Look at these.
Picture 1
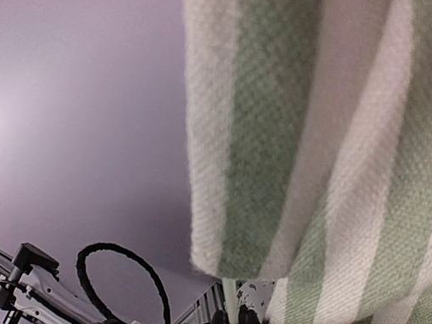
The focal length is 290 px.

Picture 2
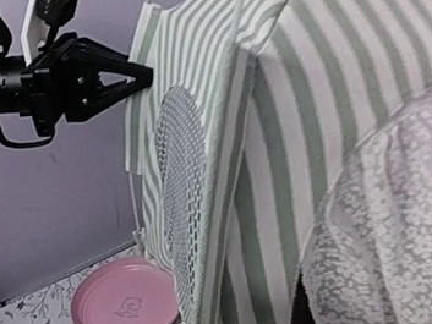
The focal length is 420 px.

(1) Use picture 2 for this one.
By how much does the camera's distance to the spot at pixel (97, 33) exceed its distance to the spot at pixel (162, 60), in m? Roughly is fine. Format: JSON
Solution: {"result_m": 0.36}
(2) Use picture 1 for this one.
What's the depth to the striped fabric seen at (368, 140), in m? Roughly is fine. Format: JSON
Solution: {"result_m": 0.07}
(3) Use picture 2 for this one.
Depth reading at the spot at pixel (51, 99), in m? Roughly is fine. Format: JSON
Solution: {"result_m": 0.33}
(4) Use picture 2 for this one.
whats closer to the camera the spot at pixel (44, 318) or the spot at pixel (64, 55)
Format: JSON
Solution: {"result": "spot at pixel (64, 55)"}
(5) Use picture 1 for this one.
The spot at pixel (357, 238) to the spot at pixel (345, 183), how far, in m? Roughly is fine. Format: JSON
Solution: {"result_m": 0.02}
